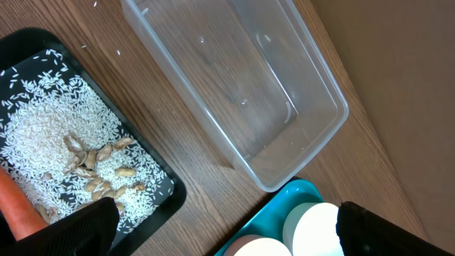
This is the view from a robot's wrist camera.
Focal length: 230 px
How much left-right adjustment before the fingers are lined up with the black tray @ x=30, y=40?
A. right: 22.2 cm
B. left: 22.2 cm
B. left: 22.2 cm
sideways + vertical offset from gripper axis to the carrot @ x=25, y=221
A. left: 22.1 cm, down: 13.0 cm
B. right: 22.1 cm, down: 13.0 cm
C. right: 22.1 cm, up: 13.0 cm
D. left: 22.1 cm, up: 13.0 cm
A. left: 22.1 cm, down: 13.0 cm
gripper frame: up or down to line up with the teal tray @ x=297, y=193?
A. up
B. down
B. down
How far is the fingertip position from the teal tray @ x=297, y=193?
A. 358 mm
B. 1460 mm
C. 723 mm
A. 358 mm
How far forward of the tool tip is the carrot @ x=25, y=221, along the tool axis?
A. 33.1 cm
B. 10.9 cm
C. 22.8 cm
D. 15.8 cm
B. 10.9 cm
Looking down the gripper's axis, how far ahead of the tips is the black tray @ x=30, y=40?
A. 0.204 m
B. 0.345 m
A. 0.204 m
